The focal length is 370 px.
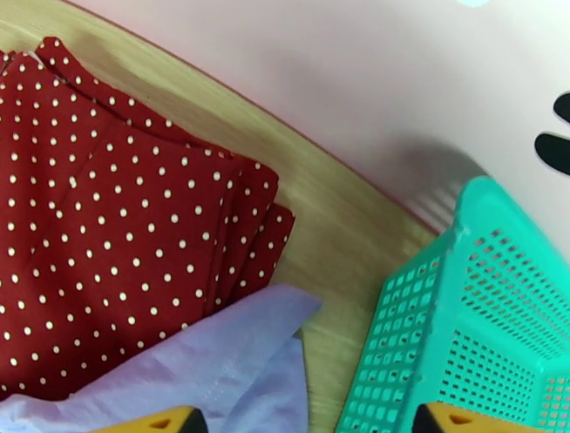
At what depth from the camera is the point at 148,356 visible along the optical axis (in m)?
0.150

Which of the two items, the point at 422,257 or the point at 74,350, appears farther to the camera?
the point at 422,257

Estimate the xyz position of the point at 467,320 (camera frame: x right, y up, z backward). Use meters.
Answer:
(0.159, -0.088, -0.281)

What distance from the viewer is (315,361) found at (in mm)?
223

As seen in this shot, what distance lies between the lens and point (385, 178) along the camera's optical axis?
10.81 inches

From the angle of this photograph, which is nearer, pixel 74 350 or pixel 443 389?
pixel 74 350

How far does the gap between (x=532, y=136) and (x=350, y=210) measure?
142 mm

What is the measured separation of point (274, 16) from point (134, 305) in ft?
0.575

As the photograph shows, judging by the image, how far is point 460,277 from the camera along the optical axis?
0.152m

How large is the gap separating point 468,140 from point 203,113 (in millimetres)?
175

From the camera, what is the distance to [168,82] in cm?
23.4

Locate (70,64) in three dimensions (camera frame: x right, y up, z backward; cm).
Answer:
(-12.6, 9.1, -16.9)

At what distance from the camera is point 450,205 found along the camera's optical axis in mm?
267

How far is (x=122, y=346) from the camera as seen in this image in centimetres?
15.4

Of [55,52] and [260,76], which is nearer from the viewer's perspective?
[55,52]

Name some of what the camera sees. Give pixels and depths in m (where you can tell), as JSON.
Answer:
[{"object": "teal mesh basket", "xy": [486, 335]}, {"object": "shirt", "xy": [233, 379], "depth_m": 0.173}]

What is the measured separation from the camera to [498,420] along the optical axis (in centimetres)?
6.6

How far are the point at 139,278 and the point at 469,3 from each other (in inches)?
8.15
